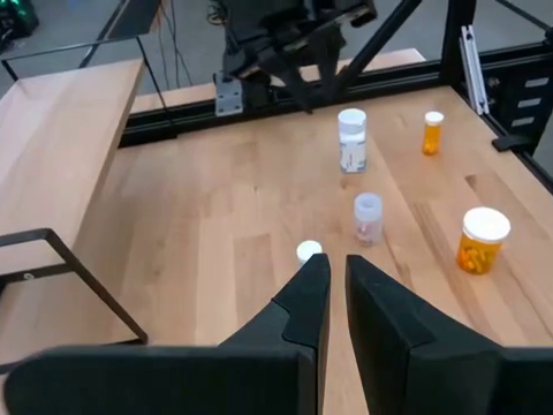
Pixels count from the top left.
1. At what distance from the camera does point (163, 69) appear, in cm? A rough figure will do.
295 centimeters from the camera.
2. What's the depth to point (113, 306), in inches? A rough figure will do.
The camera is 14 inches from point (113, 306).
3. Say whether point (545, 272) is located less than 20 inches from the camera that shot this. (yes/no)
Yes.
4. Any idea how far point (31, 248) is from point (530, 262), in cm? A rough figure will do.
About 49 centimeters.
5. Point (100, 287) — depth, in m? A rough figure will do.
About 0.34 meters.
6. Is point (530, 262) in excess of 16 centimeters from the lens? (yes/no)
Yes.
